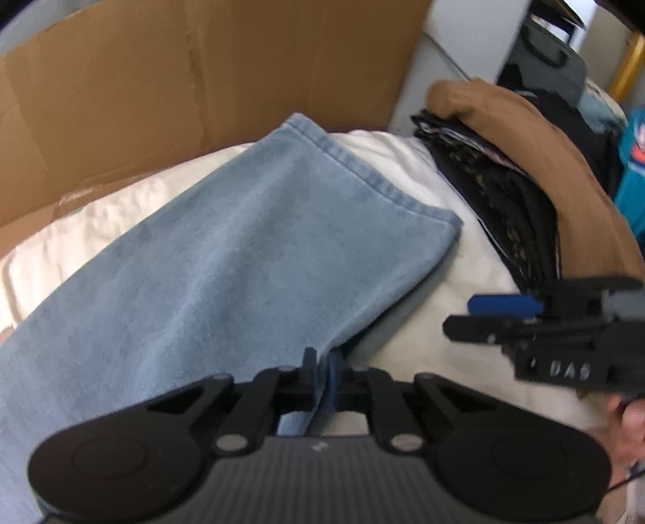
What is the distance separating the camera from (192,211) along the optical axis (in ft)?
0.771

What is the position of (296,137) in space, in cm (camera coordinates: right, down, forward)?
(-3.1, -14.5, 28.9)

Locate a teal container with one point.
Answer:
(633, 169)

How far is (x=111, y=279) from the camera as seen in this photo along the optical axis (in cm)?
19.4

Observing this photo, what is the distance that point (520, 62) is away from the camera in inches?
15.29

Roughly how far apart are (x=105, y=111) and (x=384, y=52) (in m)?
0.325

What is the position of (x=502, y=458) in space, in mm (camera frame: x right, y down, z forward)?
(38, 39, 46)

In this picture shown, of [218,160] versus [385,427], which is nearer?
[385,427]

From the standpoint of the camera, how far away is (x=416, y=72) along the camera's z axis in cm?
27.9

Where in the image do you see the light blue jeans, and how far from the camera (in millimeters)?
[242,249], 223 millimeters

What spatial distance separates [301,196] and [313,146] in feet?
0.232

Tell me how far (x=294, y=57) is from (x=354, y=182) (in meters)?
0.151

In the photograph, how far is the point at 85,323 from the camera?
172mm

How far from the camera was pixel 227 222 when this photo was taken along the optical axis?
23.3 centimetres

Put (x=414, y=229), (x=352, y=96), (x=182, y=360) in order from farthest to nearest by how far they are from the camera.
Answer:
(x=352, y=96)
(x=414, y=229)
(x=182, y=360)

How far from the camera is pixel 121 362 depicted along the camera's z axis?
0.165 m

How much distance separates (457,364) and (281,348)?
0.127m

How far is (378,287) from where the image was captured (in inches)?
8.59

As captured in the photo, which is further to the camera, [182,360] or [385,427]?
[182,360]
